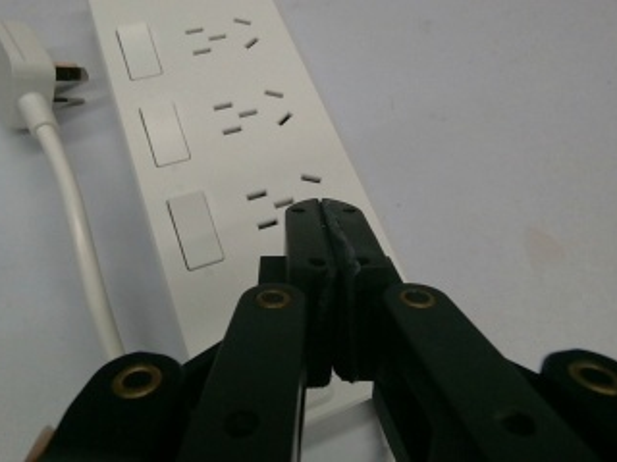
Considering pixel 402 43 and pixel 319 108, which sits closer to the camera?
pixel 319 108

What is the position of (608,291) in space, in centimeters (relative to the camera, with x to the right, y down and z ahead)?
(14.1, 2.9, 20.1)

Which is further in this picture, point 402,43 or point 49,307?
point 402,43

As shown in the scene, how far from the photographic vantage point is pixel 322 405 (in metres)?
0.135

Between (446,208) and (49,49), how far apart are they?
0.682 feet

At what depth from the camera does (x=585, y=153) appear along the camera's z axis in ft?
0.752

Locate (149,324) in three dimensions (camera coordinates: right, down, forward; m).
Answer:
(-0.063, 0.037, 0.162)

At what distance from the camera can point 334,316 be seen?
0.082 meters

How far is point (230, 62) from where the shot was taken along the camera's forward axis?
0.183 meters

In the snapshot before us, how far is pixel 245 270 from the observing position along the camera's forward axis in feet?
0.493

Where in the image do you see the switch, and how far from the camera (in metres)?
(195, 230), 0.152 metres

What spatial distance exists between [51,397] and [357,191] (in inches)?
5.46

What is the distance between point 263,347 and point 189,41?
16.5 centimetres

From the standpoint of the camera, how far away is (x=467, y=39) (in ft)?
0.804

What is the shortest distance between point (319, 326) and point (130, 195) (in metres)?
0.132

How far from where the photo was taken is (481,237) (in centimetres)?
20.0

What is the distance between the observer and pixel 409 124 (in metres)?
0.217
